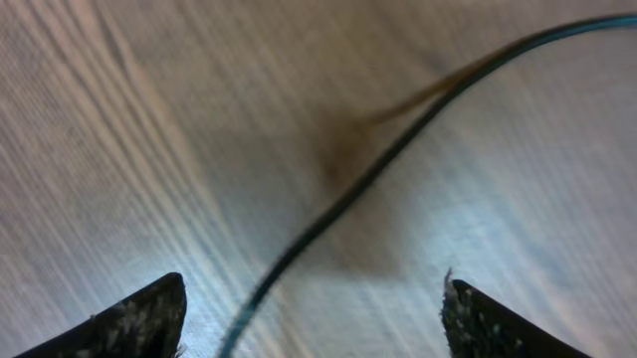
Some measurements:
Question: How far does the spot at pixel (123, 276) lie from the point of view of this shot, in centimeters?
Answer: 16.8 cm.

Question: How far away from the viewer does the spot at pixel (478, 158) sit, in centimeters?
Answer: 14.6 cm.

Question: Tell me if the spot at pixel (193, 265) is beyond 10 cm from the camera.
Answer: Yes.

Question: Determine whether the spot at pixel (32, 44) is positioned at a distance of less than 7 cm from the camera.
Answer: No.

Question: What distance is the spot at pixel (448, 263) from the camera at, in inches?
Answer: 6.0 in.

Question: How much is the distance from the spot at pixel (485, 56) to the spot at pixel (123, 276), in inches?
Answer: 8.1 in.

